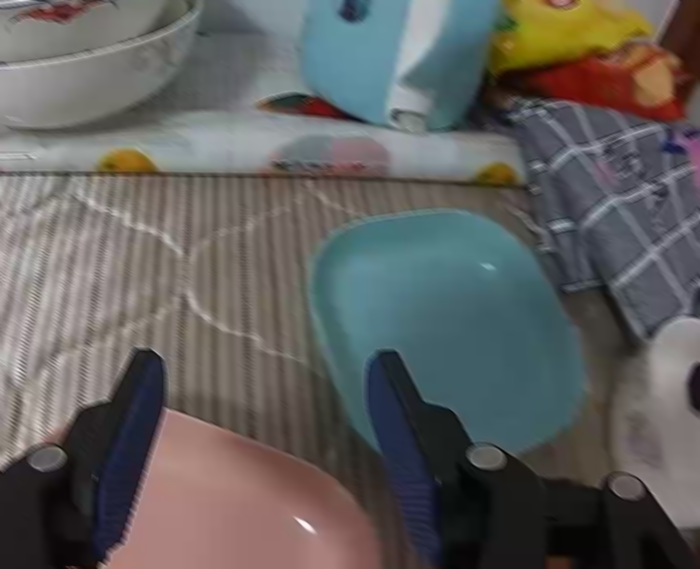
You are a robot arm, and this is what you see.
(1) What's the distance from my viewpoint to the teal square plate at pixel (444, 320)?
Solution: 27 centimeters from the camera.
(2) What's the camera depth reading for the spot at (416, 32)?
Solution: Around 27 centimeters.
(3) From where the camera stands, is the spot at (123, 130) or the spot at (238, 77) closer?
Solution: The spot at (123, 130).
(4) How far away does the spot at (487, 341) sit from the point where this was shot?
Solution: Estimated at 27 centimeters.
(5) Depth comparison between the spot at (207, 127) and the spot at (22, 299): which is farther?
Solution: The spot at (207, 127) is farther.
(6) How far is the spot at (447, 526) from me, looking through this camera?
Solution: 7 centimeters.
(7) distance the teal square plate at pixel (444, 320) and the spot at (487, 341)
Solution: approx 3 centimeters
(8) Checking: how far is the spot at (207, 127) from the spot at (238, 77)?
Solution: ~10 centimeters
